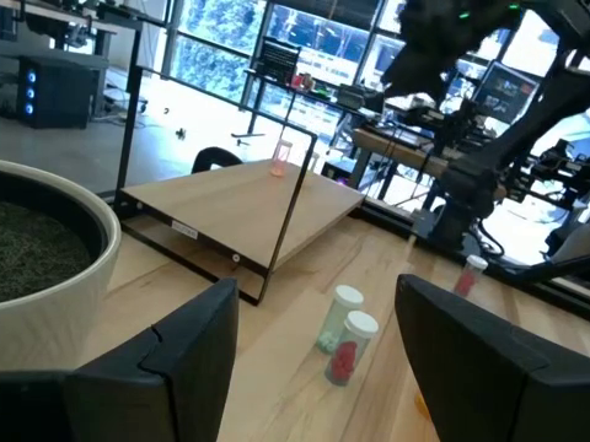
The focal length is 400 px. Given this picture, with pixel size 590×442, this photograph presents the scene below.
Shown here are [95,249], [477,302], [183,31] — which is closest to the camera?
[95,249]

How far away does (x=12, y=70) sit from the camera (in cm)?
288.8

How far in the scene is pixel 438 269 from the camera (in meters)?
0.660

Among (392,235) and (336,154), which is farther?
(336,154)

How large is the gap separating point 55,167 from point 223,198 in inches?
89.22

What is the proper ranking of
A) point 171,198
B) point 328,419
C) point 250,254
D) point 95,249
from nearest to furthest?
point 95,249
point 328,419
point 250,254
point 171,198

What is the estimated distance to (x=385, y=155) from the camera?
6.613 ft

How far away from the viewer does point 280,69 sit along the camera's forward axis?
3631mm

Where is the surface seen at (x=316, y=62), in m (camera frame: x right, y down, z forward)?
(0.211, -1.591, 3.998)

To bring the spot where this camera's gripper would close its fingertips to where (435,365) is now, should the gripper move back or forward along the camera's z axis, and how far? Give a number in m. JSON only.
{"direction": "back", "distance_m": 0.026}

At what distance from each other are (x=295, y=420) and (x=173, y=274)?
193 millimetres

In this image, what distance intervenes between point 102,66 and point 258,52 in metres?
1.402

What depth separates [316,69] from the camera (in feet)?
13.165

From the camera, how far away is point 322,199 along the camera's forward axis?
0.658 meters

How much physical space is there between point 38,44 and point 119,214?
354.1 cm

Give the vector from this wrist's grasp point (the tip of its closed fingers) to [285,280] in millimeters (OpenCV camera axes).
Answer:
(-17, 50, 361)

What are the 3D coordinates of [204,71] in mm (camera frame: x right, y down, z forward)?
(-966, -1593, 4219)

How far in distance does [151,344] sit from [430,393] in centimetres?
6.0

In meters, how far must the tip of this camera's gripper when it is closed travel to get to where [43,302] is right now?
0.092

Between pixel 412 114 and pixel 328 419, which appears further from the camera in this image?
pixel 412 114

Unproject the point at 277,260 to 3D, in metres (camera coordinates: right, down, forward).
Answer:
(-0.019, 0.041, 0.407)

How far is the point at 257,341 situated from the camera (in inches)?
14.05

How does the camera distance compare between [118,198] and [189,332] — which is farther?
[118,198]

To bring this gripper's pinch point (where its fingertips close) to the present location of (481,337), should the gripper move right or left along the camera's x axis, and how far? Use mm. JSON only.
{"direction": "right", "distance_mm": 26}

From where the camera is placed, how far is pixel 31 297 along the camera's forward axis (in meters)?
0.126

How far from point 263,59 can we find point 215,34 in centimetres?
85.0

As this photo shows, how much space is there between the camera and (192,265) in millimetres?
430
